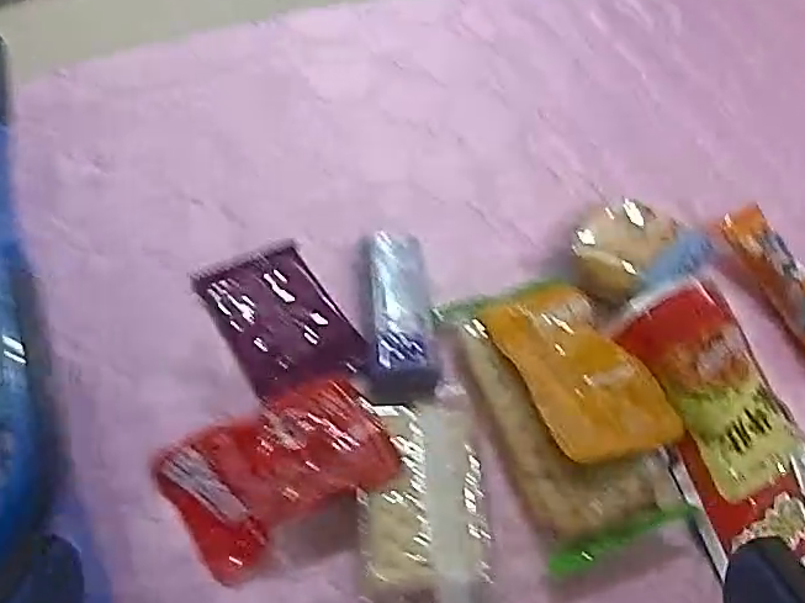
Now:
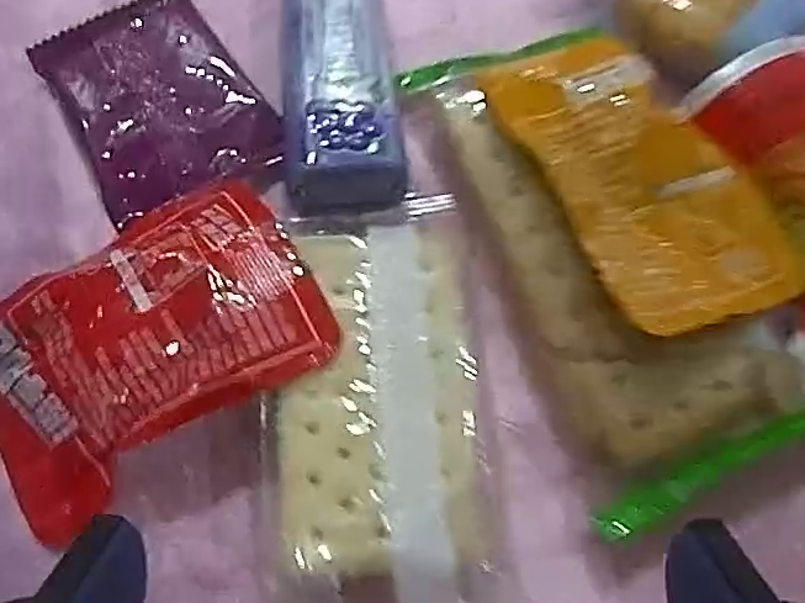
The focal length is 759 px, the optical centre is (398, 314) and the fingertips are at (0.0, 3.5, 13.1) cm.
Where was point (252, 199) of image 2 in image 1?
[347, 385]
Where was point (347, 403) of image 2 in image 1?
[406, 498]
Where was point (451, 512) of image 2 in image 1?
[467, 556]
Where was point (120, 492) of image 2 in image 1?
[272, 549]
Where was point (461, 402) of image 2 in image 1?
[471, 500]
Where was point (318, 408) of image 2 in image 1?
[390, 500]
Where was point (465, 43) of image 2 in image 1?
[475, 288]
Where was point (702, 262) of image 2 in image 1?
[612, 423]
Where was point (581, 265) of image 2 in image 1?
[539, 426]
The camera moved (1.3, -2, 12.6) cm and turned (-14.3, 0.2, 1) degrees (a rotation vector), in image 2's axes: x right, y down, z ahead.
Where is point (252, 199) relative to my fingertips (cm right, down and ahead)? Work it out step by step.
Match in image 1: (347, 385)
Lens distortion: small
Without the rotation = (347, 385) rotated by (14.3, -0.2, -1) degrees = (344, 195)
Disparity in x = 344 − 252 = 92 px
Pixels from centre = 344 − 398 = -54 px
Depth = (focal length × move right − pixels from centre × move ahead) / disparity = (759 × 1.3 − (-54) × 12.6) / 92 = (986.7 − (-680.4)) / 92 = 1667.1 / 92 = 18.1 cm
Right of the camera = (x − centre x) × depth / focal length = (252 − 398) × 18.1 / 759 = -3.5 cm
Down from the camera = (y − centre y) × depth / focal length = (199 − 314) × 18.1 / 759 = -2.7 cm
From the fingertips = (right, down, depth) − fingertips = (-3.5, -2.7, 18.1) − (0.0, 3.5, 13.1) = (-3.5, -6.2, 5.0) cm
Would closing now pinch that exact spot? no
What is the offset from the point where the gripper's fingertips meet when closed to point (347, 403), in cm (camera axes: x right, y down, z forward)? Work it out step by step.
Match in image 1: (406, 498)
Lens distortion: small
Without the rotation = (406, 498) rotated by (14.3, -0.2, -1) degrees = (405, 305)
Disparity in y = 305 − 403 = -98 px
Pixels from centre = 305 − 314 = -9 px
Depth = (focal length × move down − pixels from centre × move ahead) / disparity = (759 × (-2) − (-9) × 12.6) / (-98) = (-1518 − (-113.4)) / (-98) = -1404.6 / (-98) = 14.3 cm
Right of the camera = (x − centre x) × depth / focal length = (347 − 398) × 14.3 / 759 = -1.0 cm
Down from the camera = (y − centre y) × depth / focal length = (403 − 314) × 14.3 / 759 = 1.7 cm
From the fingertips = (right, down, depth) − fingertips = (-1.0, 1.7, 14.3) − (0.0, 3.5, 13.1) = (-1.0, -1.8, 1.2) cm
Would closing now pinch that exact spot? no
